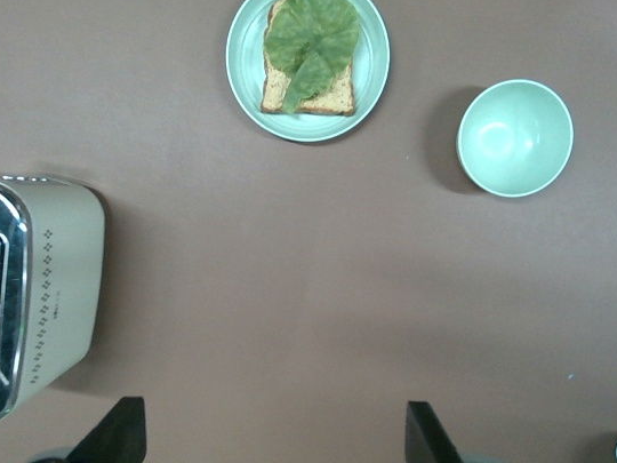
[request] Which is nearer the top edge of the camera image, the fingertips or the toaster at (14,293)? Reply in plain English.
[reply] The toaster at (14,293) is closer to the top edge than the fingertips.
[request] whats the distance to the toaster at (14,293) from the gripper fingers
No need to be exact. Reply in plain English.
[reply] The gap between the jaw tips and the toaster at (14,293) is about 15 in.
